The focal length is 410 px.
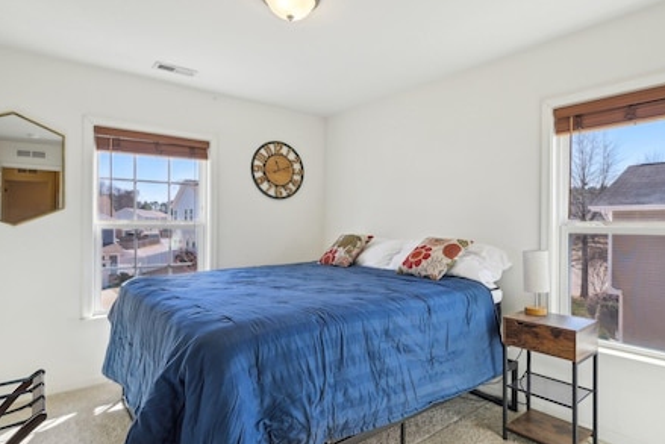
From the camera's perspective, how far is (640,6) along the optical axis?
2.15m

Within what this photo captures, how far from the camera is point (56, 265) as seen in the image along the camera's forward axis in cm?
315

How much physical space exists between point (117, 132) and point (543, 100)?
10.4 feet

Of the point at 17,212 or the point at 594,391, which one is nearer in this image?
the point at 594,391

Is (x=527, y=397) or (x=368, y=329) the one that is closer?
(x=368, y=329)

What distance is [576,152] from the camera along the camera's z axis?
2540 mm

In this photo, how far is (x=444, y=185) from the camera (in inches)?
129

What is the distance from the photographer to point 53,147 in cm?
312

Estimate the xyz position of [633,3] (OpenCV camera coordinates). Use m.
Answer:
(1.63, -1.17, 2.12)

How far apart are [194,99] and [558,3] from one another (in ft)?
9.53

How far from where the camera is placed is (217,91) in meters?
3.80

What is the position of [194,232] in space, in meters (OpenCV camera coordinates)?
(-1.24, 0.10, 3.85)

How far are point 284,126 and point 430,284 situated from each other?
8.23 feet

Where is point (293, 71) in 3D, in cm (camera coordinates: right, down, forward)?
(-30, -118, 328)

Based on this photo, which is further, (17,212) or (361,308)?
(17,212)

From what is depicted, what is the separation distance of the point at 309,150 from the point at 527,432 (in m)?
3.28

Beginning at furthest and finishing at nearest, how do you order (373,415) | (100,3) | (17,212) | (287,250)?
(287,250) > (17,212) > (100,3) > (373,415)

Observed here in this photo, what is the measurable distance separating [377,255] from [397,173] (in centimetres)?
82

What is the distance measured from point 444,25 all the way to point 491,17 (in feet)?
0.88

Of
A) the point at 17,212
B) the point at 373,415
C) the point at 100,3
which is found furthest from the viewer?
the point at 17,212

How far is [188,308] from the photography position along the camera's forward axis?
198cm

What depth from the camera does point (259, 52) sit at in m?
2.91

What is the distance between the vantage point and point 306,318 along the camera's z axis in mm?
1801
